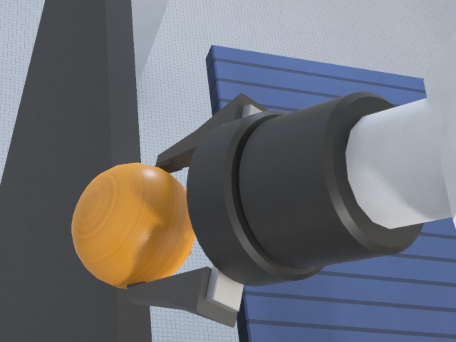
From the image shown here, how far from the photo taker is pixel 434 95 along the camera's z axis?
0.416m

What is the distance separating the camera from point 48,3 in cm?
110.7

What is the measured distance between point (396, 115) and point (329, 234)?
59 mm

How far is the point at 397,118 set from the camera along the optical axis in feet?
1.402

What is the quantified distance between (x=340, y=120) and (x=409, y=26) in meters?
2.236

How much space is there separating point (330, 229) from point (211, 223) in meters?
0.063

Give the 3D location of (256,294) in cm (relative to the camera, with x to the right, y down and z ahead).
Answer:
(2.7, 12.0, 100.0)

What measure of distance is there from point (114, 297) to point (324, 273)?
18.03 inches

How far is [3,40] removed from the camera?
2.146 metres

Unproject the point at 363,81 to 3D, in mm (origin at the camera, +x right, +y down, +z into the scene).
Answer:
(164, -108, 1246)

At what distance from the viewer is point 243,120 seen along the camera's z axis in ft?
1.611

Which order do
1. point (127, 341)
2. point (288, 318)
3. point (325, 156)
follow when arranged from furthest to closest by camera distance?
point (288, 318) → point (127, 341) → point (325, 156)

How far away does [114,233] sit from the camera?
21.31 inches

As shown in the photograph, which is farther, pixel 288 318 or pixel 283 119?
pixel 288 318

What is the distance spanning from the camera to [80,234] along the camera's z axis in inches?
21.88

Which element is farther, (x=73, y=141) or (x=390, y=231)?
(x=73, y=141)

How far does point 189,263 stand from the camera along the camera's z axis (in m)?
1.942

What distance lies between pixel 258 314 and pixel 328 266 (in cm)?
10.5

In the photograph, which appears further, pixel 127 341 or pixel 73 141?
pixel 73 141

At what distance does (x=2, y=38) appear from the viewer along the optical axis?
2.149 meters

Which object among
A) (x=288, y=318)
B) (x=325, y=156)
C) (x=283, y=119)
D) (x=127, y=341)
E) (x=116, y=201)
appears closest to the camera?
(x=325, y=156)

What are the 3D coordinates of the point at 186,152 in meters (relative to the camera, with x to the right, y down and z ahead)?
(-0.023, -0.010, 0.565)
